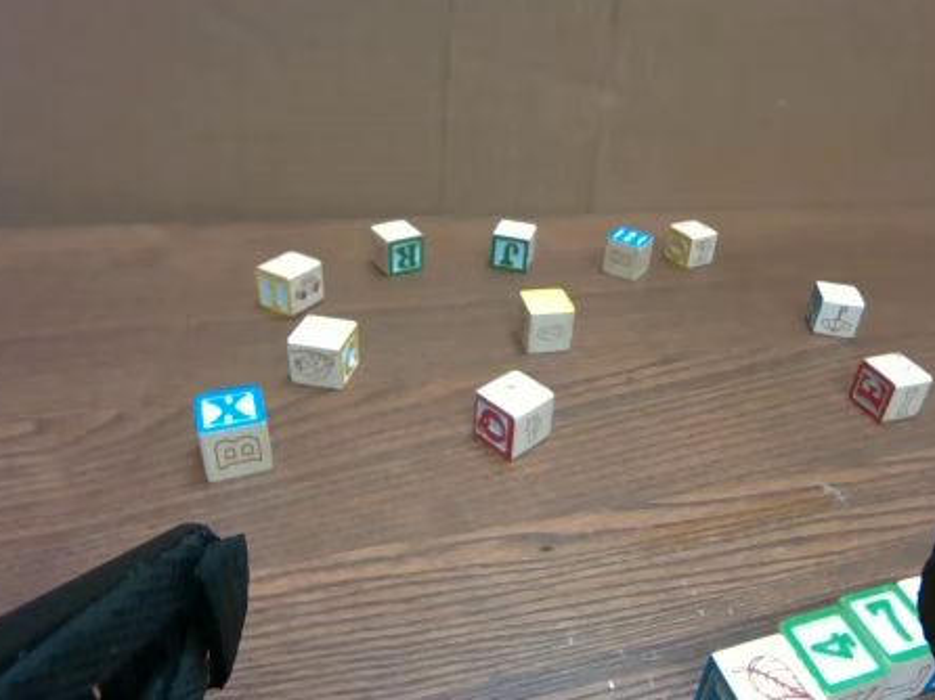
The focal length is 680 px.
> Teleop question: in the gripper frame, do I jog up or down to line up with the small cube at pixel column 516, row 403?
Shift down.
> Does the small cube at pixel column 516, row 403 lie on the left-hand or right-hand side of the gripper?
For the small cube at pixel column 516, row 403, it's left.
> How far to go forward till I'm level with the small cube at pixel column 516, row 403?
The small cube at pixel column 516, row 403 is 22.7 cm ahead.
